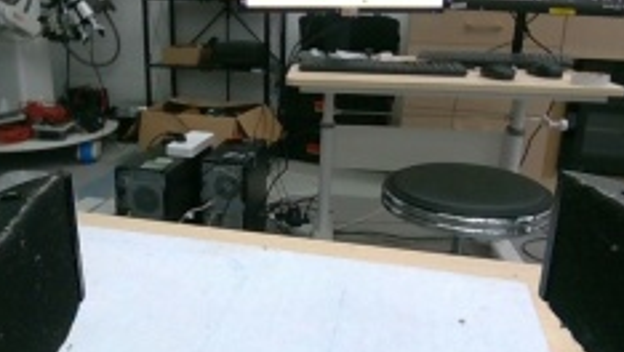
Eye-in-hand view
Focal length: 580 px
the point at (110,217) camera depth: 52.6 centimetres
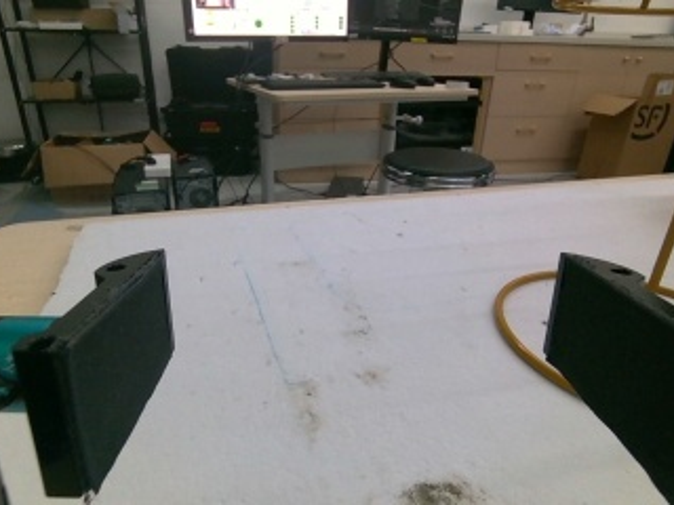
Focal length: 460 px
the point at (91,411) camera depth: 6.4 centimetres
